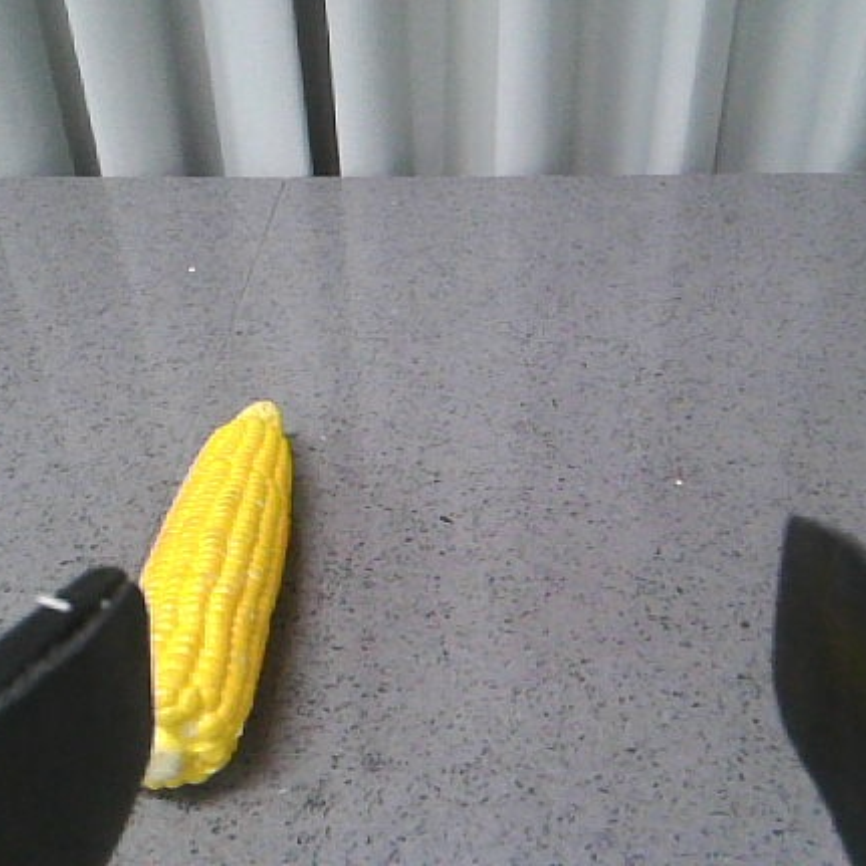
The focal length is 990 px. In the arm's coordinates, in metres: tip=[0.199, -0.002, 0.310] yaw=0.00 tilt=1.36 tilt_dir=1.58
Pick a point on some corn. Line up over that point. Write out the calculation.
Corn: pixel (220, 579)
Going straight down, the gripper lands: below the picture
Offset right in the picture: about -0.090 m
Offset up in the picture: about 0.159 m
Picture right, in the arm's axes = (cos(yaw), sin(yaw)) = (cos(0.00), sin(0.00)) = (1.000, 0.000)
Picture up, in the arm's axes = (-sin(yaw), cos(yaw)) = (0.000, 1.000)
Move = offset right * picture right + offset up * picture up = -0.090 * (1.000, 0.000) + 0.159 * (0.000, 1.000) = (-0.090, 0.159) m
New position = tip + move = (0.199, -0.002) + (-0.090, 0.159) = (0.109, 0.157) m
Length of the move = sqrt((-0.090)^2 + 0.159^2) = 0.183 m
Lined up before moving (within 0.02 m)? 0.183 >= 0.02, so no
